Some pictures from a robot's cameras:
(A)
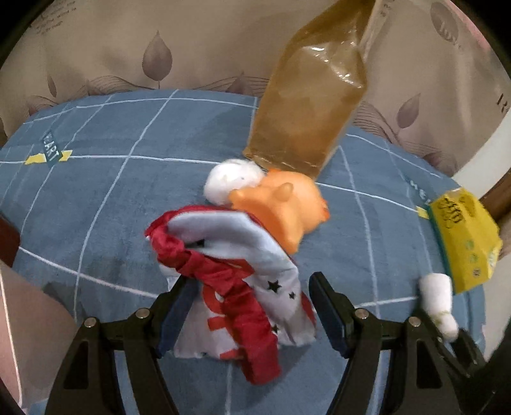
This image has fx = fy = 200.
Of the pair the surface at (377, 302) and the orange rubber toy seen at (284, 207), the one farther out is the surface at (377, 302).
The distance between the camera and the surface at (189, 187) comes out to 161mm.
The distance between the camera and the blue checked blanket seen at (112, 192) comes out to 144mm.
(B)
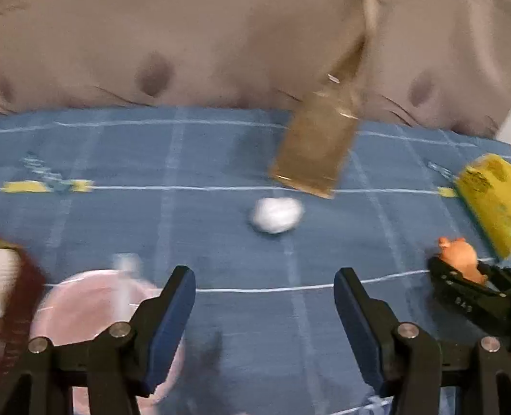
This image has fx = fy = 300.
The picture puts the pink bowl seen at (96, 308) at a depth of 181mm.
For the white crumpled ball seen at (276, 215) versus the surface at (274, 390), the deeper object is the white crumpled ball seen at (276, 215).
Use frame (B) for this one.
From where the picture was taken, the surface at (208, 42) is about 357mm away.
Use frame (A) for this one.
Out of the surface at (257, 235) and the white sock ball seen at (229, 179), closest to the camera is the surface at (257, 235).
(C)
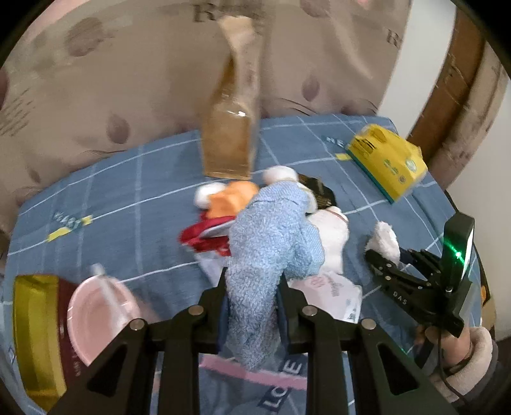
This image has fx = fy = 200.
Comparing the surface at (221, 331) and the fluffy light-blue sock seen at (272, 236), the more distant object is the fluffy light-blue sock seen at (272, 236).
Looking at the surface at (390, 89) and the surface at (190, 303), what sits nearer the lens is the surface at (190, 303).
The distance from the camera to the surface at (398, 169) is 271mm.
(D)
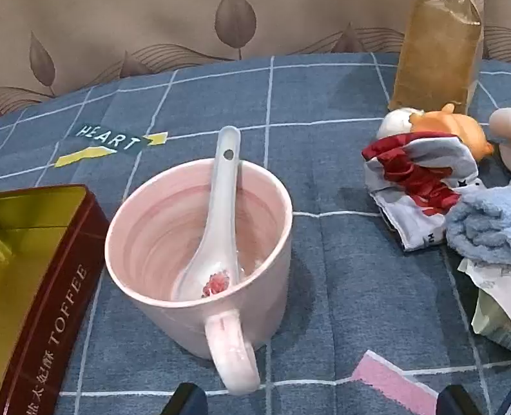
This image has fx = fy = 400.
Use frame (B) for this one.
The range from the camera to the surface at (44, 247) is 254mm.
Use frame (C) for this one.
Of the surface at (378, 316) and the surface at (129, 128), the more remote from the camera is the surface at (129, 128).
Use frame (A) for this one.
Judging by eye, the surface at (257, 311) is 96mm from the camera.
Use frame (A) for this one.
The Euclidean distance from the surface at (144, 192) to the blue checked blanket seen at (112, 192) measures 35mm.
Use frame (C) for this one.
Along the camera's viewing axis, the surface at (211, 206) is 237mm out.
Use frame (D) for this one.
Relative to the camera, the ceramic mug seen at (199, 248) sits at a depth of 231mm.
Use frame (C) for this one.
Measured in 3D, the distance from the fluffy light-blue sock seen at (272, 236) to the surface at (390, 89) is 680mm.
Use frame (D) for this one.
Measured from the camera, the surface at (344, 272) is 244mm away.
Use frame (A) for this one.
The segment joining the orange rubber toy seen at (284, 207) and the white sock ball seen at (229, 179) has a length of 45mm.
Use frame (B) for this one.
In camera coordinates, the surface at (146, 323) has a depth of 79mm.
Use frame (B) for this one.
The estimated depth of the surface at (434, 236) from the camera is 331mm.
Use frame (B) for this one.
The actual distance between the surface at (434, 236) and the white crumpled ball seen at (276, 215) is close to 219mm.
